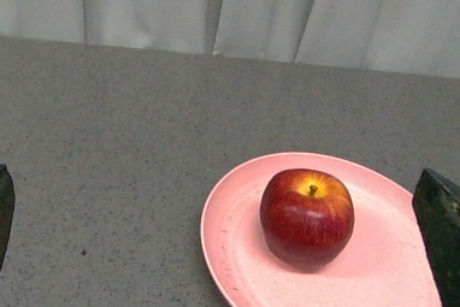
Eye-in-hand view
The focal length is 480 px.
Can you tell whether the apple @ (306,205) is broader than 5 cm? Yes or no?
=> Yes
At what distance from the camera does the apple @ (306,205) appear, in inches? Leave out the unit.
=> 15.1
